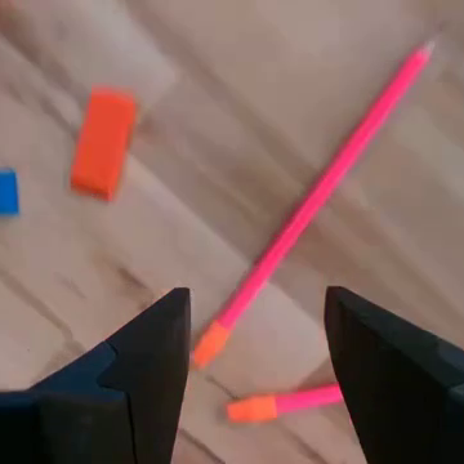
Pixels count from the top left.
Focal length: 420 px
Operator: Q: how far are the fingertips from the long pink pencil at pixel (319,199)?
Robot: Looks like 9.9 cm.
